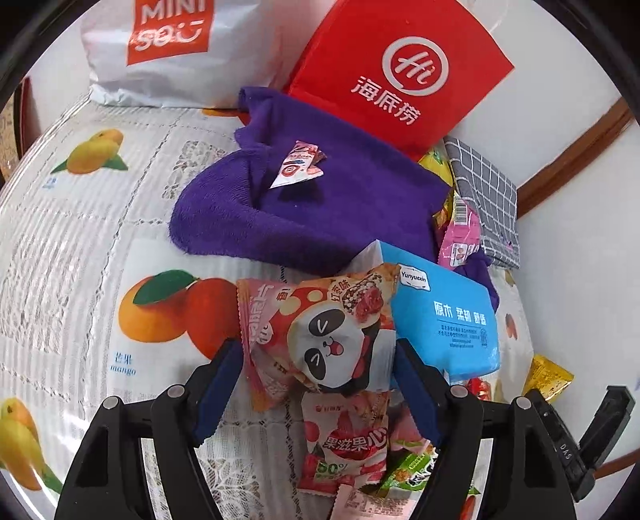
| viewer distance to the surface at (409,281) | 0.14 m |
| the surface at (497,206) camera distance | 0.44 m |
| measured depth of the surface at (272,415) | 0.13 m |
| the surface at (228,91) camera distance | 0.20 m |
